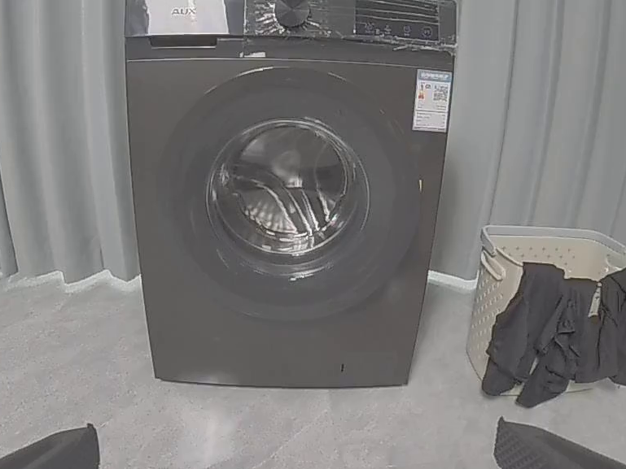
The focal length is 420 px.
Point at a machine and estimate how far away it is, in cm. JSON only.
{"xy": [291, 118], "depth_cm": 74.3}
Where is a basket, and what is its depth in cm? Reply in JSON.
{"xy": [584, 253], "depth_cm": 101.1}
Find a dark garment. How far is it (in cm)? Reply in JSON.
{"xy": [622, 322], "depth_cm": 76.5}
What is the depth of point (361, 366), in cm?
91.8
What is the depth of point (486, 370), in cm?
87.1
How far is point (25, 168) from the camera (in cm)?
127.6
